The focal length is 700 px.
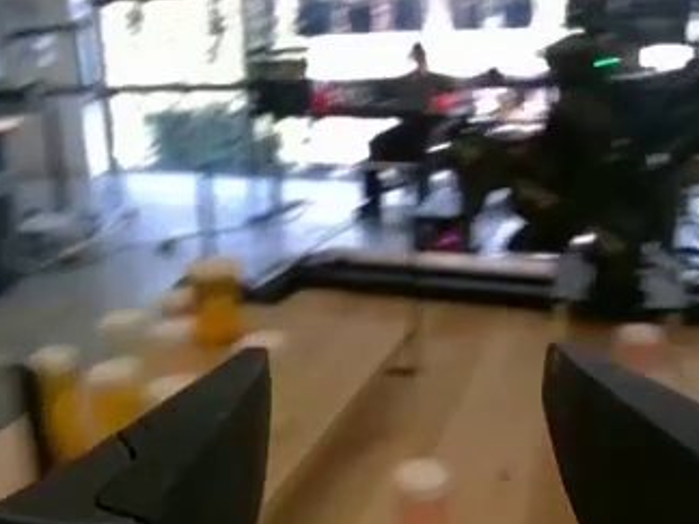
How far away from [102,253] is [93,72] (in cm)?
116.3

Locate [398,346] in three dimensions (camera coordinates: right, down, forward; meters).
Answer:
(0.038, 0.067, 0.559)

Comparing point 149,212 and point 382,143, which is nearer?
point 382,143

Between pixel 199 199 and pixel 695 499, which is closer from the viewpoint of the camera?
pixel 695 499

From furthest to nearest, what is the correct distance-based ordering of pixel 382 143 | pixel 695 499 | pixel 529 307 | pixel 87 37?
1. pixel 87 37
2. pixel 382 143
3. pixel 529 307
4. pixel 695 499

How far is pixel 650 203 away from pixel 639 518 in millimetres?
646

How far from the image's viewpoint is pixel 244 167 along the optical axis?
4036 millimetres

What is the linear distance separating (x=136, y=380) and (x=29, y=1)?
4419mm

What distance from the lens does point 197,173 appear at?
4.126 m

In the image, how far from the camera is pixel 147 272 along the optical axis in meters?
3.808

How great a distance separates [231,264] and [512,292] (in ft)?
1.101

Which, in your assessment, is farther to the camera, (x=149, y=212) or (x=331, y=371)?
(x=149, y=212)

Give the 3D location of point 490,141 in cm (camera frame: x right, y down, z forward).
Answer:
(11.8, -10.1, 58.6)

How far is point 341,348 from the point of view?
553mm

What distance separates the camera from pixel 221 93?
13.259 ft

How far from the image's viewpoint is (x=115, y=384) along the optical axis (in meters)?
0.381

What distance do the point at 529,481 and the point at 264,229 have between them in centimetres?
333.2

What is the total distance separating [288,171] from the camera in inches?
154.63

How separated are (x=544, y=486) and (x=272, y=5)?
152.75 inches

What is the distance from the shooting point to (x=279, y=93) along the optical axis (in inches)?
153.63

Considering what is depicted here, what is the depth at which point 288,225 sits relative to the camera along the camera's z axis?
3.689 m

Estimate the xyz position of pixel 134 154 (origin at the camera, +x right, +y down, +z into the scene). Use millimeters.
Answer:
(-1314, -661, 4245)

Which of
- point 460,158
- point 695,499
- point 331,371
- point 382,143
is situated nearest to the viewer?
point 695,499
